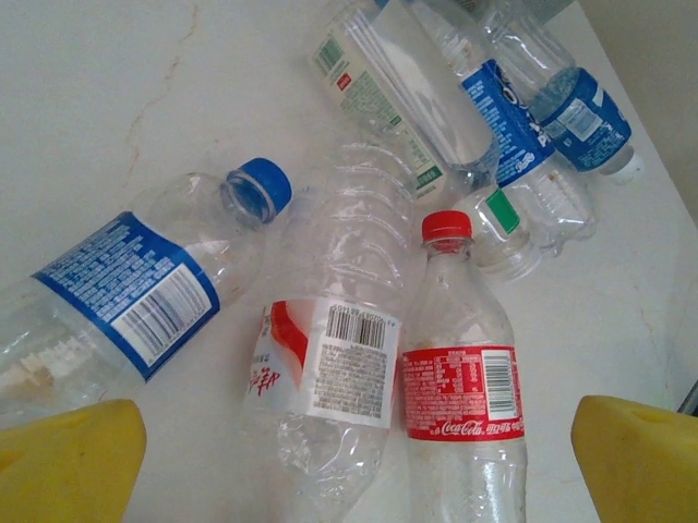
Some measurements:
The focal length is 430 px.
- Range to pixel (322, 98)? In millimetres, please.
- 289 mm
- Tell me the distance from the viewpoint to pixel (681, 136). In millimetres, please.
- 536 mm
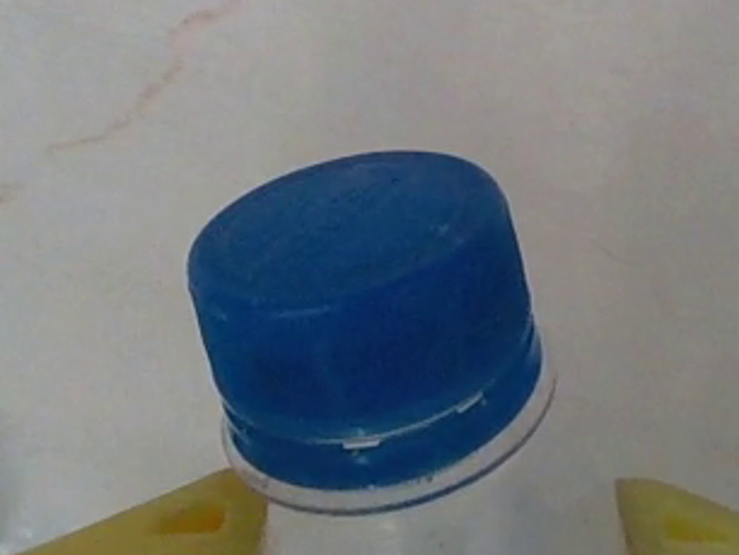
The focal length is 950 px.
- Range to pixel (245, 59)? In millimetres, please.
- 191 mm
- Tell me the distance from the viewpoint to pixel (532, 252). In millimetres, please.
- 200 mm
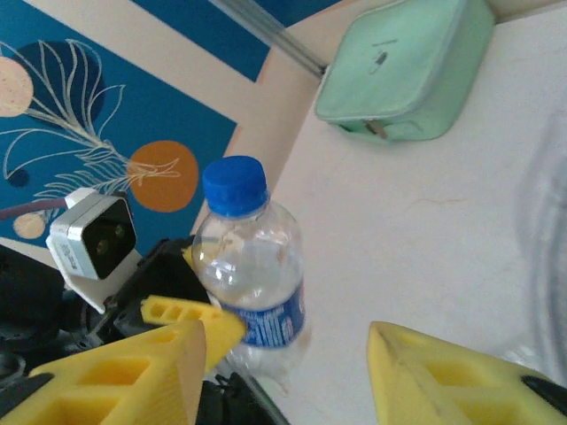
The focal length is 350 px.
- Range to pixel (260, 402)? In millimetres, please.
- 613 mm
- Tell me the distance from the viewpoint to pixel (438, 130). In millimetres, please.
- 521 mm
